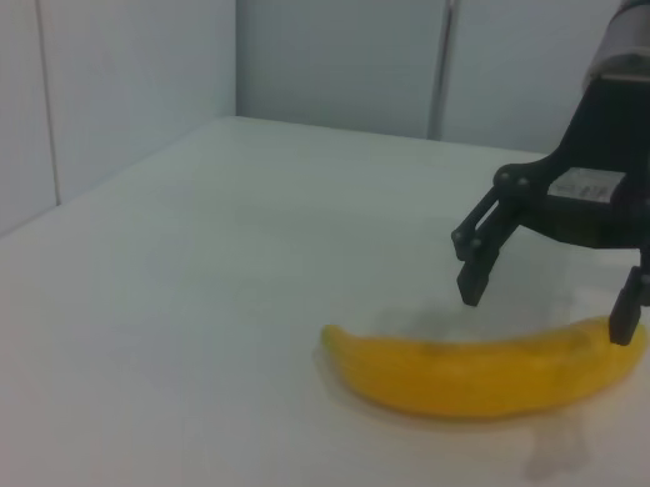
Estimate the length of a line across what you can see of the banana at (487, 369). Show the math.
Actual span: about 16.5 cm
Edge pixels: (337, 374), (635, 365)
Span in pixels = sqrt((635 - 337)^2 + (374 - 365)^2) = 298 px
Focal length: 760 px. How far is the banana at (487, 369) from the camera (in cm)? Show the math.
Depth = focal length * actual span / span in pixels = 760 * 16.5 / 298 = 42.1 cm
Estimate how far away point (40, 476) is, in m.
0.35
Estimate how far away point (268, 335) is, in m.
0.46
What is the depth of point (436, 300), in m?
0.51
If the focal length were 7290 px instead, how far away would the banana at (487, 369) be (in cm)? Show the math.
Depth = focal length * actual span / span in pixels = 7290 * 16.5 / 298 = 403.6 cm
